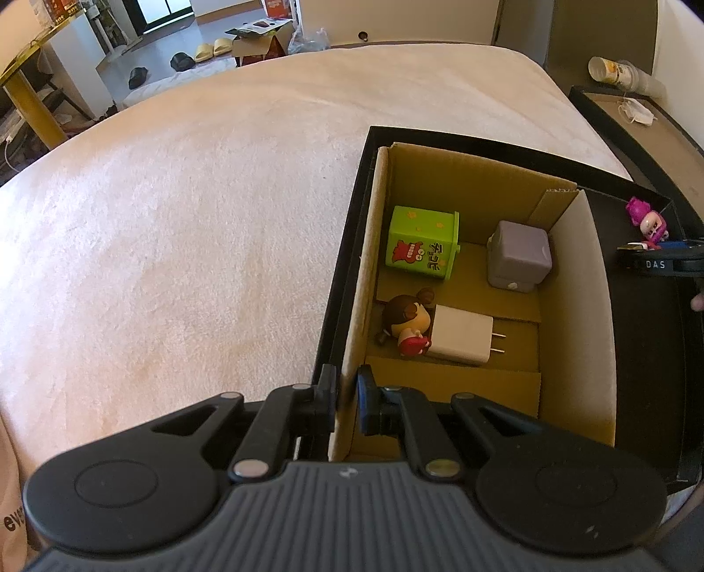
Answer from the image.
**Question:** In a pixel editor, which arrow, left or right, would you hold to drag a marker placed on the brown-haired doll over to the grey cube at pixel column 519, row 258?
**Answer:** Right.

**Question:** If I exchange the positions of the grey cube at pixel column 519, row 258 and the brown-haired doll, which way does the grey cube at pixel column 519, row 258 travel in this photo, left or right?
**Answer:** Left.

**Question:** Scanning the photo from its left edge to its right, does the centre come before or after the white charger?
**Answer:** Before.

